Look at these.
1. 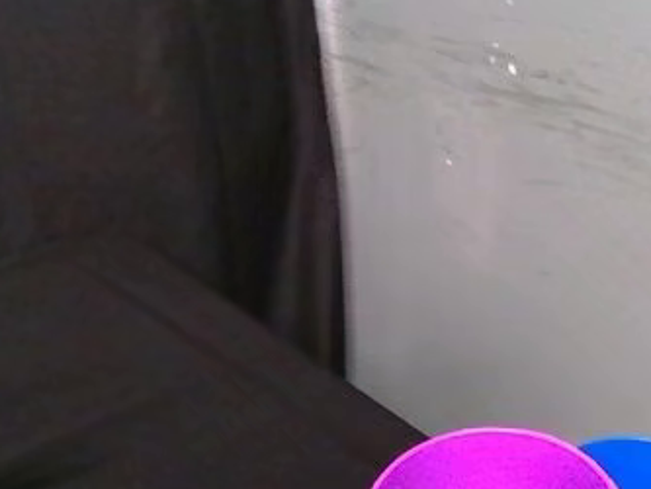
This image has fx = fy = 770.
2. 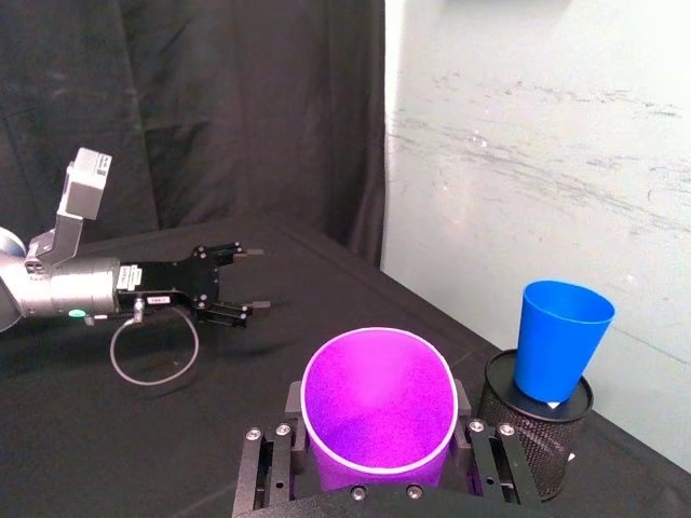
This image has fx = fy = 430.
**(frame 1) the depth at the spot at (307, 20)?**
0.913 m

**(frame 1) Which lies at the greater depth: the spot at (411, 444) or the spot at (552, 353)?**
the spot at (552, 353)

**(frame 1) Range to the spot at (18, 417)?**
0.563 m

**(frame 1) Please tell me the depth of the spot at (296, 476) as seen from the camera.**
0.488 m

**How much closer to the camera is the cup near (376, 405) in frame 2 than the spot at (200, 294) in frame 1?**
0.547 m

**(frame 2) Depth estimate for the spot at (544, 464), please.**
0.336 m

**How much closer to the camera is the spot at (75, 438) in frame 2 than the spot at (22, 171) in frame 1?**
0.403 m

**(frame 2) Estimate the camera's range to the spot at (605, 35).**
0.590 m

